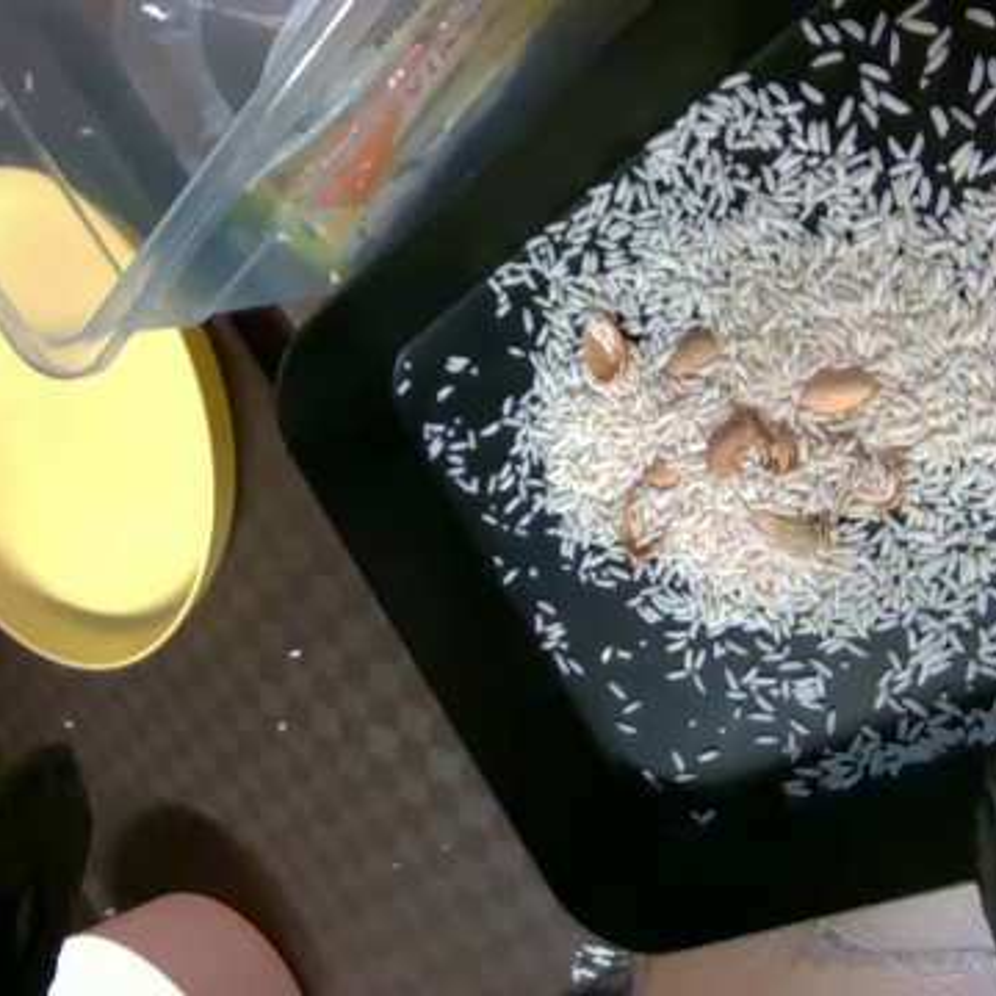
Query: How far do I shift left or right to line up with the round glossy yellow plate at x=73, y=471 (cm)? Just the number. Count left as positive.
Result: 17.6
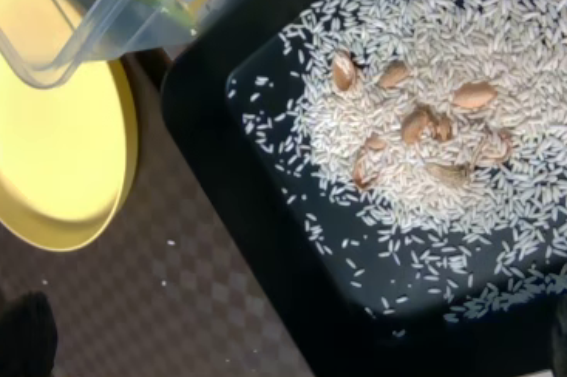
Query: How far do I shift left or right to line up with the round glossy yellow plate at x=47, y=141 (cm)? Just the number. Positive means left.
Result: 17.6
